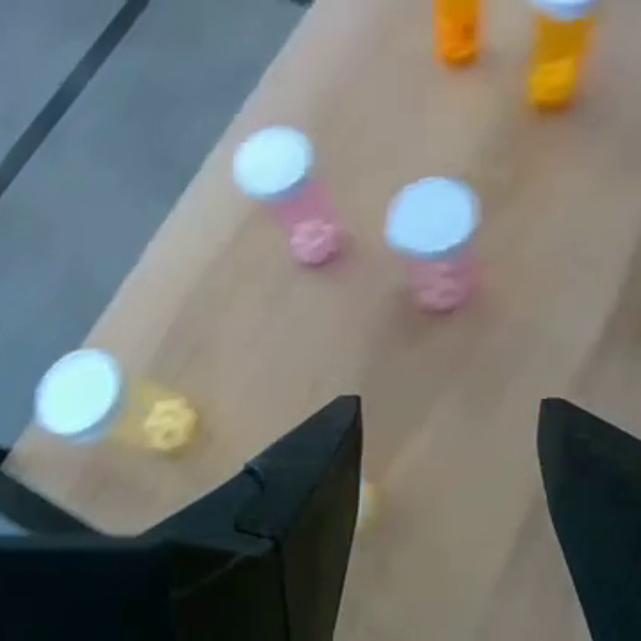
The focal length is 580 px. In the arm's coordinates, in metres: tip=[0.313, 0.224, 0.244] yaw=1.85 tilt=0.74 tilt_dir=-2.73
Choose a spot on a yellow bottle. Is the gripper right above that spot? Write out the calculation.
Yellow bottle: at (84, 396)
Going straight down, the gripper lands at: (475, 487)
Gap right in the picture ≈ -0.113 m
Gap up in the picture ≈ 0.022 m
Picture right, in the arm's axes = (cos(yaw), sin(yaw)) = (cos(1.85), sin(1.85)) = (-0.276, 0.961)
Picture up, in the arm's axes = (-sin(yaw), cos(yaw)) = (-0.961, -0.276)
Move = gap right · picture right + gap up · picture up = -0.113 · (-0.276, 0.961) + 0.022 · (-0.961, -0.276) = (0.010, -0.115) m
New position = tip + move = (0.313, 0.224) + (0.010, -0.115) = (0.323, 0.109) m
Length of the move = √(0.010² + (-0.115)²) = 0.115 m
Lined up (within 0.02 m)? 0.115 ≥ 0.02, so no
